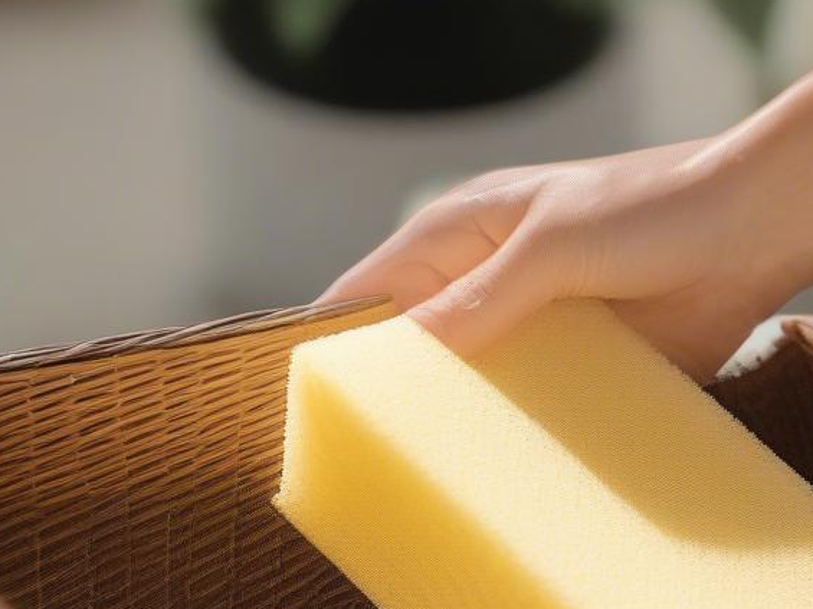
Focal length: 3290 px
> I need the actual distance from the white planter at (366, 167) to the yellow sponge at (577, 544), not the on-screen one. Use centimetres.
Around 112 cm.
